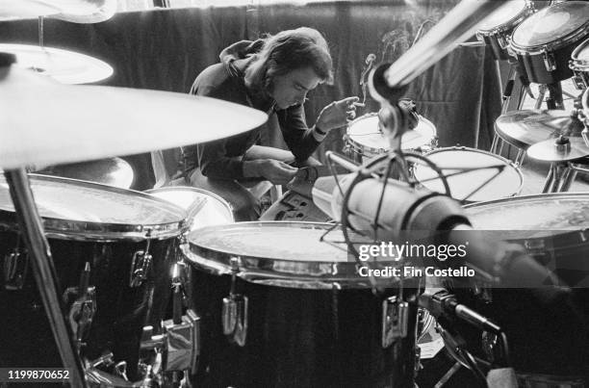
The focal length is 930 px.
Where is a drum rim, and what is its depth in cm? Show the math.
Position in the image: (277, 267)
Endpoints: (183, 251), (391, 280)
Size in the image = √((391 - 183)² + (280 - 251)²) = 210 px
Real size ≈ 36.5 cm
Depth = focal length · real size / size in the image = 930 · 36.5 / 210 = 161.6 cm
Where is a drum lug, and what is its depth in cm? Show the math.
Position in the image: (235, 311)
Endpoints: (233, 257), (238, 345)
Size in the image = √((238 - 233)² + (345 - 257)²) = 88 px
Real size ≈ 15.6 cm
Depth = focal length · real size / size in the image = 930 · 15.6 / 88 = 164.9 cm
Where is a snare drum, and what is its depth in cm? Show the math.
Position in the image: (471, 181)
Endpoints: (413, 168), (523, 181)
Size in the image = √((523 - 413)² + (181 - 168)²) = 111 px
Real size ≈ 29.5 cm
Depth = focal length · real size / size in the image = 930 · 29.5 / 111 = 247.2 cm
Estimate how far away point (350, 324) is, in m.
1.629
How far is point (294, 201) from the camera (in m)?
2.772
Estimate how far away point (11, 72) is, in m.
1.443
